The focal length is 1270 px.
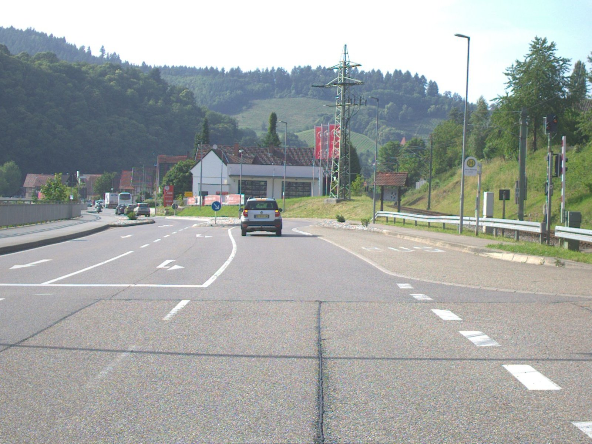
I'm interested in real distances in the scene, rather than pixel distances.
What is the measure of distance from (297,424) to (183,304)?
31.9ft

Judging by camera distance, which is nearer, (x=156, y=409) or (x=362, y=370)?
(x=156, y=409)

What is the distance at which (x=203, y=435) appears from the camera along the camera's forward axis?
826 centimetres

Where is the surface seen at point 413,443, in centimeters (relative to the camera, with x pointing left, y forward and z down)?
(-75, 809, 141)

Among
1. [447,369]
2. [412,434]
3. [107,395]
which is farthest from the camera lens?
[447,369]

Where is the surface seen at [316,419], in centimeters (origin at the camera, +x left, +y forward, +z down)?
(-14, 887, 137)

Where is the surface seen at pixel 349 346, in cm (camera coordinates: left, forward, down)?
(-56, 1333, 130)

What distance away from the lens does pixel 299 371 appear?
1131cm

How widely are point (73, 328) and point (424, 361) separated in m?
4.66

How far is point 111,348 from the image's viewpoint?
12887mm

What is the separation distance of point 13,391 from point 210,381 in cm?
166

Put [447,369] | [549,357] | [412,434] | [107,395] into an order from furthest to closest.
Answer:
[549,357], [447,369], [107,395], [412,434]

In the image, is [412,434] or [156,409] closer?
[412,434]

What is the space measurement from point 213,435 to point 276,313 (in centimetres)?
867

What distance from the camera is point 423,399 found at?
9897 mm

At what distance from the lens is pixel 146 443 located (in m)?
7.99

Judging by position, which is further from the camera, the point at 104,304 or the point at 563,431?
the point at 104,304

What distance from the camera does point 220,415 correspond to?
901 cm

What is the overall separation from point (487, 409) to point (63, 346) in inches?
205

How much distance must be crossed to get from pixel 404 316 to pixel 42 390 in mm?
7531

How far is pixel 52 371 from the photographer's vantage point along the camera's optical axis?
11.1m

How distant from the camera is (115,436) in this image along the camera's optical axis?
815 cm

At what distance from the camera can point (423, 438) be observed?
8257 millimetres
